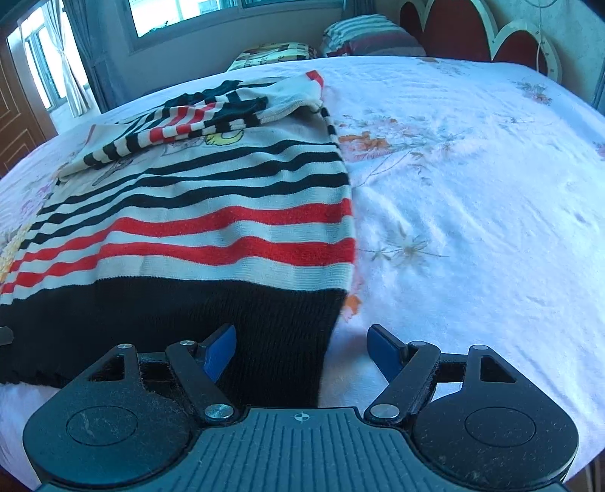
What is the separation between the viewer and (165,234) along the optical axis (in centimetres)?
23.0

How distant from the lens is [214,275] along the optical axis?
0.19 meters

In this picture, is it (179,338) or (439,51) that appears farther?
(439,51)

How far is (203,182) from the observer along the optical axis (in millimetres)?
264

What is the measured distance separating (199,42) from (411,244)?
209.6 cm

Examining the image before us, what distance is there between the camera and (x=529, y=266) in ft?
0.55

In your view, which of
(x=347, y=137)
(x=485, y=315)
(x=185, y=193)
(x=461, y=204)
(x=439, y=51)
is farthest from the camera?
(x=439, y=51)

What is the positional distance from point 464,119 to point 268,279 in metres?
0.36

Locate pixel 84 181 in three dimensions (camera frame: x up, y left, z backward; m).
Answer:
(0.122, 0.327, -0.324)

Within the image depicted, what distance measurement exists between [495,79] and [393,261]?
2.205 feet

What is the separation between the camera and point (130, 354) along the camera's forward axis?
76 millimetres

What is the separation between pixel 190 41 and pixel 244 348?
2138 mm

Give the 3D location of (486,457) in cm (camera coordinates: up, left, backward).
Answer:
(-3.8, -3.6, -3.5)

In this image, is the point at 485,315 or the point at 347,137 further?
the point at 347,137

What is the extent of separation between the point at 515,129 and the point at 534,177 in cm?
14.2

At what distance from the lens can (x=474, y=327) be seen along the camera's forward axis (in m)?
0.15

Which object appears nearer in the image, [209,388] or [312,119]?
[209,388]

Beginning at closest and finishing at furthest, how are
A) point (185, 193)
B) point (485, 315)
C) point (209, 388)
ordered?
point (209, 388), point (485, 315), point (185, 193)

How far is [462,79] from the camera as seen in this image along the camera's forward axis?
1.475 ft

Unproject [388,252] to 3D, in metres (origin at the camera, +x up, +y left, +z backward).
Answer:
(0.007, -0.061, -0.189)

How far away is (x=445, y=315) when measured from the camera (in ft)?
0.51

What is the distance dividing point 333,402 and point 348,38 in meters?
1.65

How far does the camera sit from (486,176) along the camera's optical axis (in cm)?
23.2
